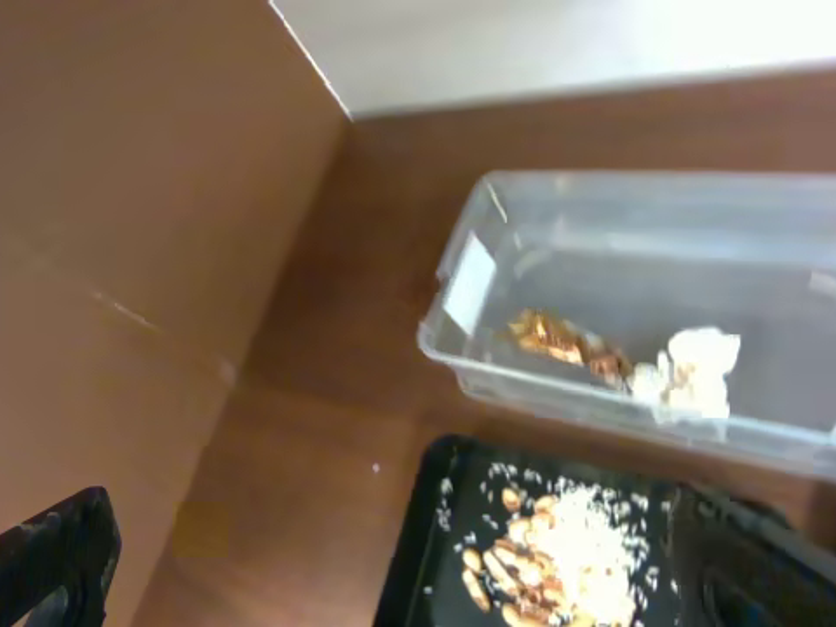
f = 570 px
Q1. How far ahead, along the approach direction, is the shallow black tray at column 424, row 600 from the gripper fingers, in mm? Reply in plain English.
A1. Roughly 249 millimeters ahead of the tips.

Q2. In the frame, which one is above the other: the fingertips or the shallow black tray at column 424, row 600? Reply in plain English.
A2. In the frame, the fingertips are above the shallow black tray at column 424, row 600.

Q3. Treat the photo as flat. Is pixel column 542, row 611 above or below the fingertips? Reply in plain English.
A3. In the photo, pixel column 542, row 611 is below the fingertips.

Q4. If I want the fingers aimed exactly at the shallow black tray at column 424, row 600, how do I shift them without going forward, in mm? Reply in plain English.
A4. Adjust 24 millimeters to the right and 351 millimeters down.

